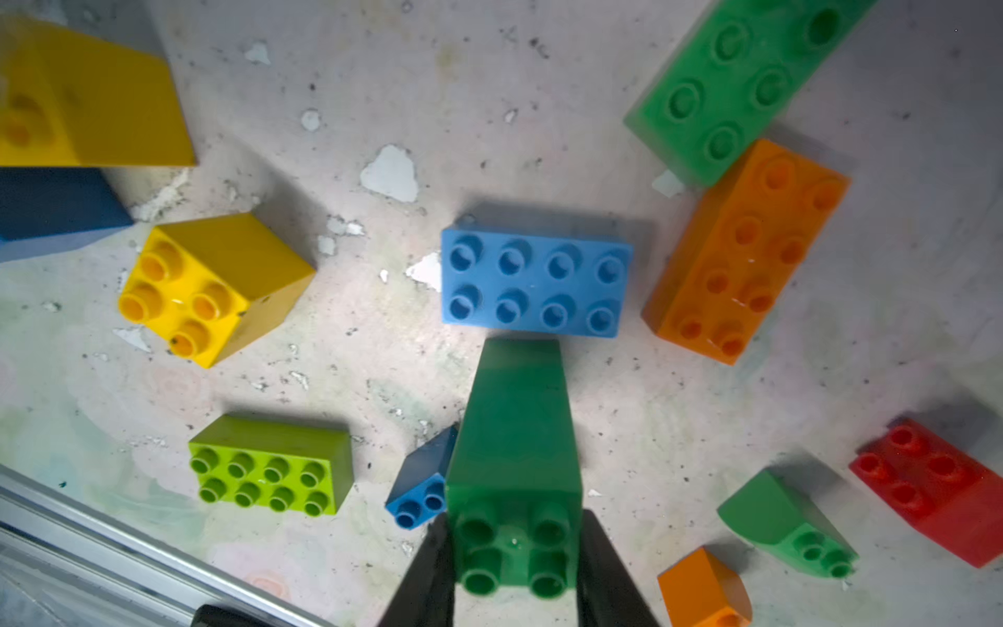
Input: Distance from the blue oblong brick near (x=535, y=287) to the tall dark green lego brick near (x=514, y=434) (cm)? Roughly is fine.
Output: Best guess: 5 cm.
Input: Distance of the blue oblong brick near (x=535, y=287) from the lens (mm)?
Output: The blue oblong brick near (x=535, y=287) sits about 122 mm away.
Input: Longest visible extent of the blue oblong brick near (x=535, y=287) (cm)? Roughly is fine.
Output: About 6 cm, I think.
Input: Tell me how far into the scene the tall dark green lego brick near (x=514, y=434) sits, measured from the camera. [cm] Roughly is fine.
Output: It's roughly 9 cm from the lens.
